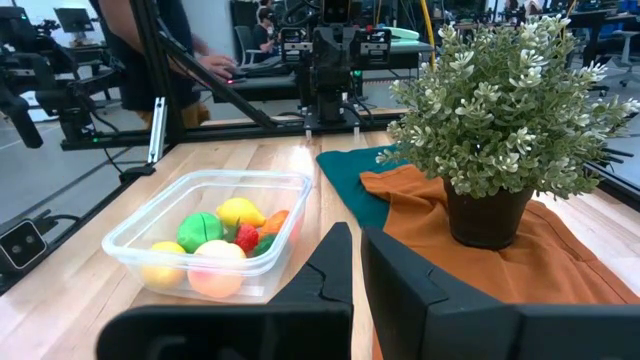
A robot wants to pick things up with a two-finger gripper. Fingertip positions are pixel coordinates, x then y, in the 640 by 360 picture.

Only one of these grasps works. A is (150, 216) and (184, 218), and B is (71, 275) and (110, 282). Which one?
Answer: A

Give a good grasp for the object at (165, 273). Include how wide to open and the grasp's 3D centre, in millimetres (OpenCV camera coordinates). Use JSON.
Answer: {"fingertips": [[283, 205], [325, 192]], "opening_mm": 57, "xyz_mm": [-15, 19, 399]}

